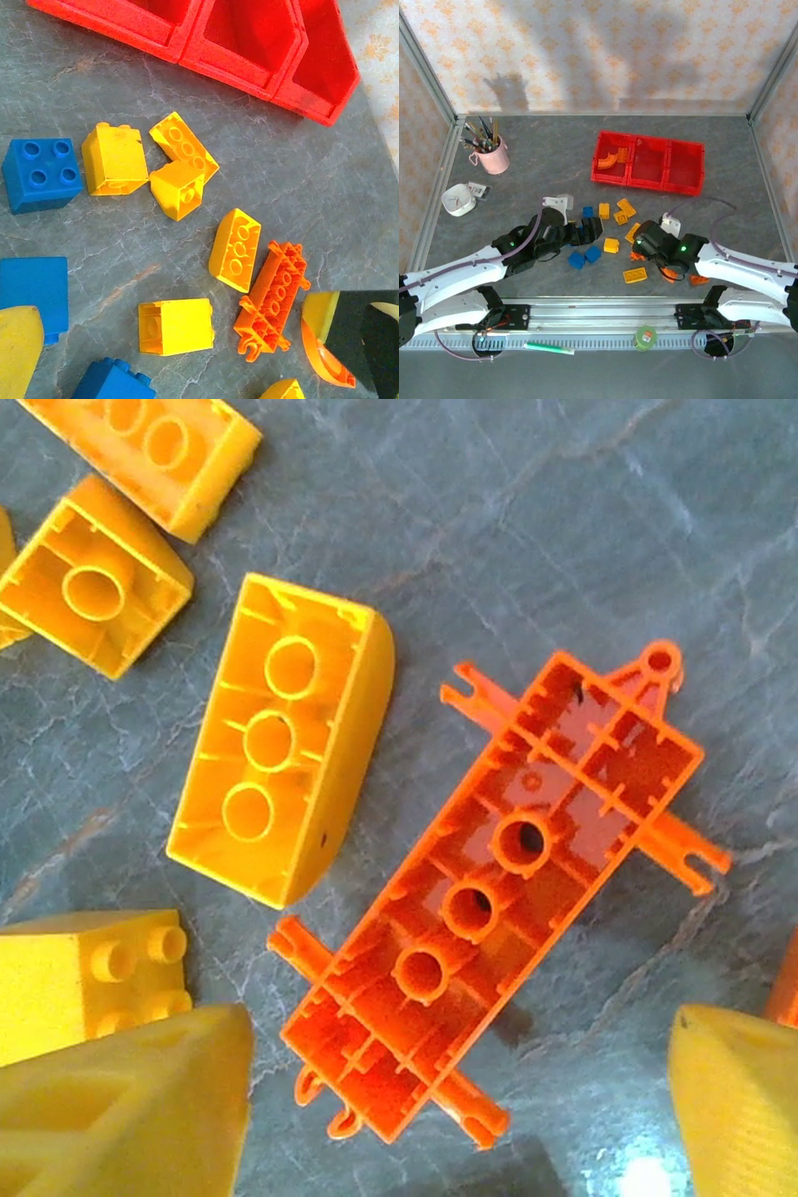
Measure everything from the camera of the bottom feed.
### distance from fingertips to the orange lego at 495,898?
3.0 centimetres, roughly.

